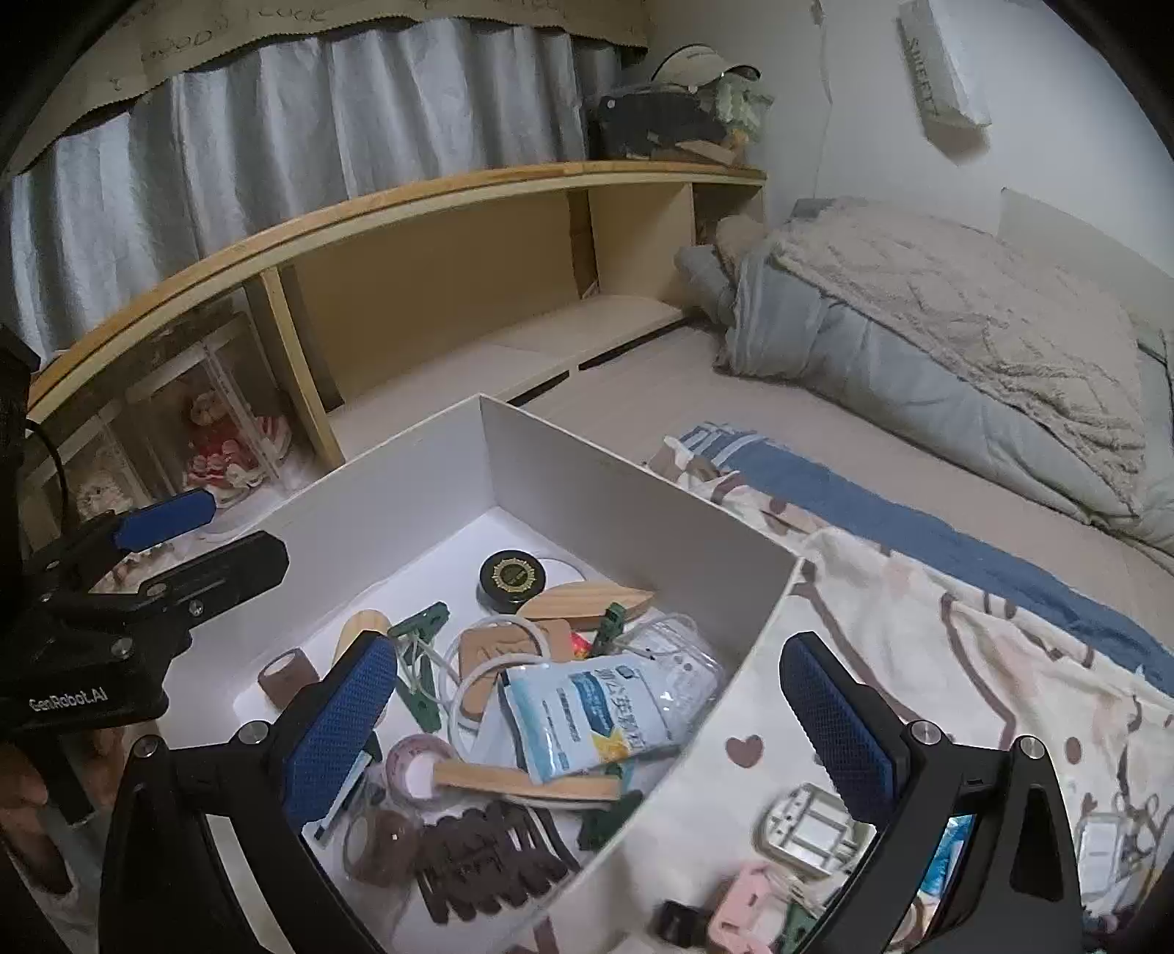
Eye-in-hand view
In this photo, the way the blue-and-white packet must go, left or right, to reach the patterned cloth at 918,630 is right.
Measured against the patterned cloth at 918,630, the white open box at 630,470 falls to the left in the image.
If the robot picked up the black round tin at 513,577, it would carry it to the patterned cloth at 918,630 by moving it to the right in the frame.
